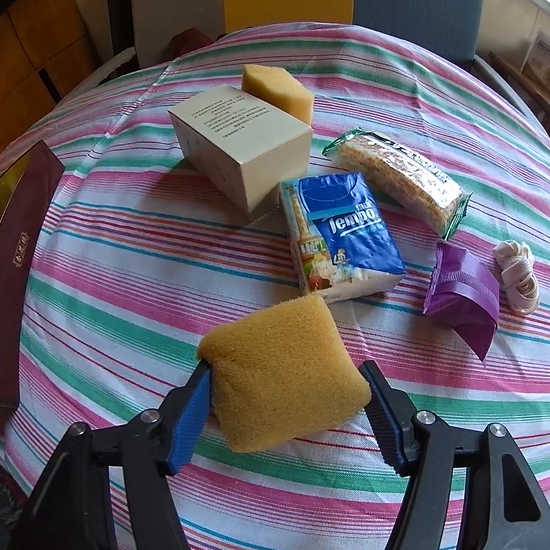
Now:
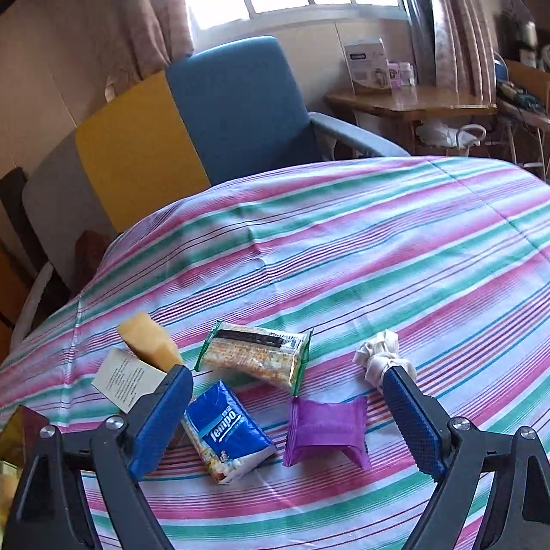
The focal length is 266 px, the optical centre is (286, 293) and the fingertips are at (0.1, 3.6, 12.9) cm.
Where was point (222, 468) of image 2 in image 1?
[332, 272]
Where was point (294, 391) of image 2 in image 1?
[444, 234]
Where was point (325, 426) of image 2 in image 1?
[479, 285]
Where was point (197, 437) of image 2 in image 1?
[305, 218]
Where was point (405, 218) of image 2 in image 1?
[547, 183]
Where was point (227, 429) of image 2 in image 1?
[358, 225]
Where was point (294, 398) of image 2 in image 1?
[440, 242]
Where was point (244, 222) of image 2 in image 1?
[413, 76]
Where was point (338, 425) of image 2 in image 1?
[489, 293]
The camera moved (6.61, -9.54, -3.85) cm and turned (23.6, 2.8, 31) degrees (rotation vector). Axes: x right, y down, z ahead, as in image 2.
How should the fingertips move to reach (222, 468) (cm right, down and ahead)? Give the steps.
Match in image 1: (332, 272)
Lens distortion: too large to triangulate
Estimated depth ≈ 15.6 cm
Right of the camera ≈ -4.6 cm
Down from the camera ≈ 12.5 cm
Offset = (right, down, depth) − fingertips = (-4.6, 12.5, 15.6) − (0.1, 3.6, 12.9) = (-4.7, 8.9, 2.7) cm
Is that point where the fingertips would close? no
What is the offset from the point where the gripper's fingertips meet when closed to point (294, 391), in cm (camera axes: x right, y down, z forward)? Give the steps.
Match in image 1: (444, 234)
Lens distortion: too large to triangulate
Estimated depth ≈ 19.1 cm
Right of the camera ≈ 0.6 cm
Down from the camera ≈ 7.4 cm
Offset = (right, down, depth) − fingertips = (0.6, 7.4, 19.1) − (0.1, 3.6, 12.9) = (0.5, 3.8, 6.2) cm
Is that point where the fingertips would close? no
